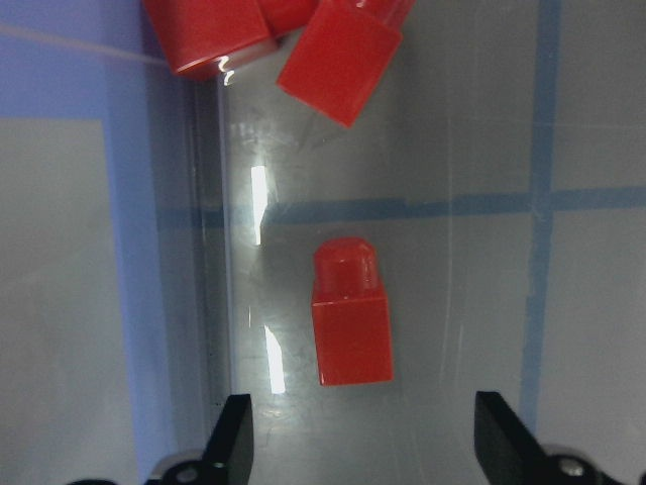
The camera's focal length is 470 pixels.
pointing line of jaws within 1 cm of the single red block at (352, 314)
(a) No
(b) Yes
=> a
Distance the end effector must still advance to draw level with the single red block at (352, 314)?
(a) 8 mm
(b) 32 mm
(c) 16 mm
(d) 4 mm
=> b
